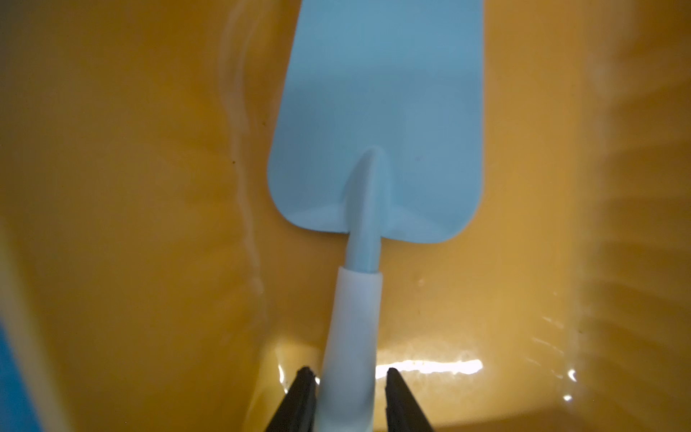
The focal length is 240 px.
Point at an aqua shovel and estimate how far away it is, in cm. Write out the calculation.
Pixel: (377, 123)
Endpoints: (283, 215), (472, 216)
Span in pixels = √((472 - 283)² + (216 - 215)²) = 189 px
Actual span ≈ 7.2 cm
Distance = focal length · actual span / span in pixels = 240 · 7.2 / 189 = 9.1 cm
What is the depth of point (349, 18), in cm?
8.5
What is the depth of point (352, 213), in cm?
8.8
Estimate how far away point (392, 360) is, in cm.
10.8
